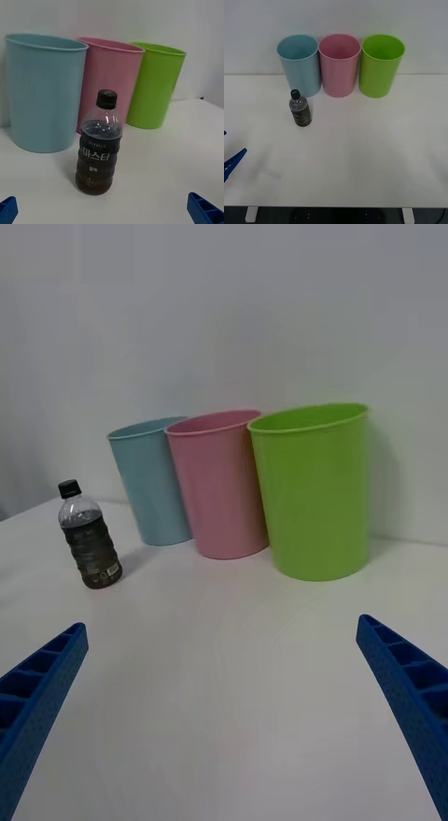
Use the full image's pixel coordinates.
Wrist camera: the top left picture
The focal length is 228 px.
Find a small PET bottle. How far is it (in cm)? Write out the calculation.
Pixel: (99, 144)
Endpoints: (79, 140), (119, 144)
Size in the image = √((119 - 79)² + (144 - 140)²) = 40 px
True size ≈ 6.6 cm
Depth = focal length · true size / size in the image = 228 · 6.6 / 40 = 37.6 cm
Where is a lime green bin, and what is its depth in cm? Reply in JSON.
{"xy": [155, 85], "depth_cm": 62.0}
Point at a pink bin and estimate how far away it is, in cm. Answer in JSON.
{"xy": [109, 79], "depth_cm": 51.4}
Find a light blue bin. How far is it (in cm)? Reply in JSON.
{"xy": [43, 91], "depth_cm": 43.1}
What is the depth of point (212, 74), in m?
1.020
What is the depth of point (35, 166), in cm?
45.5
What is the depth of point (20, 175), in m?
0.425
